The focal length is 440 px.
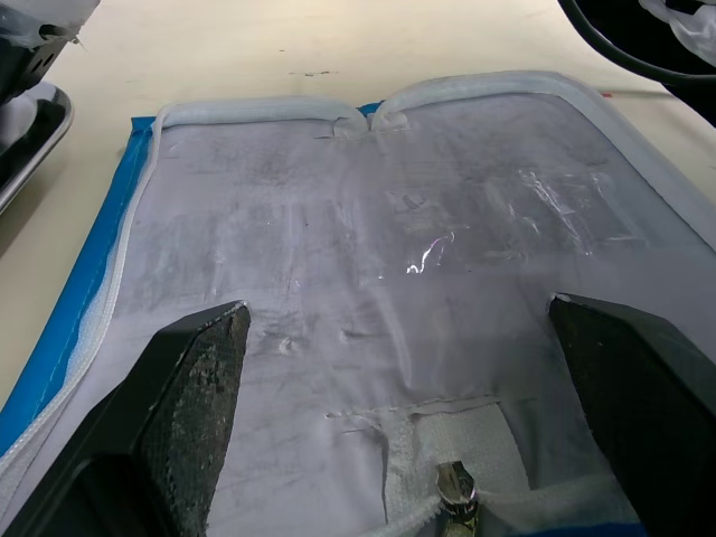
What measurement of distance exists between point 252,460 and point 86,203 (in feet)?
0.35

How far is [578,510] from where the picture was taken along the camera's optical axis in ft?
0.25

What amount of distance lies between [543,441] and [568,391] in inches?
0.53

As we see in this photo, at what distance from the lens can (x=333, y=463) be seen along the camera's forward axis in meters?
0.09

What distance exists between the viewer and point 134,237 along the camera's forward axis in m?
0.13

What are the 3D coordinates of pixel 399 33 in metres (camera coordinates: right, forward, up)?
(0.023, 0.252, 0.134)

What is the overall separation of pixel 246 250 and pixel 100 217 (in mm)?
54

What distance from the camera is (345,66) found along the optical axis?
0.22 metres

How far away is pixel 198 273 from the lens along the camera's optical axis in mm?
118

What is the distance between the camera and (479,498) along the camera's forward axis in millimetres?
77

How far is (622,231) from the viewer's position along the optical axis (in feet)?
0.39

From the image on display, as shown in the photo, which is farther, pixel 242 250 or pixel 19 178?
pixel 19 178

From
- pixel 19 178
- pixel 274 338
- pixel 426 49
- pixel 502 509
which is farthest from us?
pixel 426 49

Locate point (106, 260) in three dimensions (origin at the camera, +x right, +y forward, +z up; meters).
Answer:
(-0.072, 0.125, 0.002)

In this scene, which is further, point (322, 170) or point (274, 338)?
point (322, 170)

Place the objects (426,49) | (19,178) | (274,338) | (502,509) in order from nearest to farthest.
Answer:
(502,509), (274,338), (19,178), (426,49)

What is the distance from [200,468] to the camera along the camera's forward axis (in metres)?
0.07

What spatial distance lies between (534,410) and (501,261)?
0.04 metres

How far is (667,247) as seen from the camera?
11.5 centimetres

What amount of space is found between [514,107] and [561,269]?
0.276 feet

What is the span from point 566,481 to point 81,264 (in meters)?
0.13

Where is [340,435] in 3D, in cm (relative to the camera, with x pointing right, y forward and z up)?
(-0.4, 8.8, -3.4)
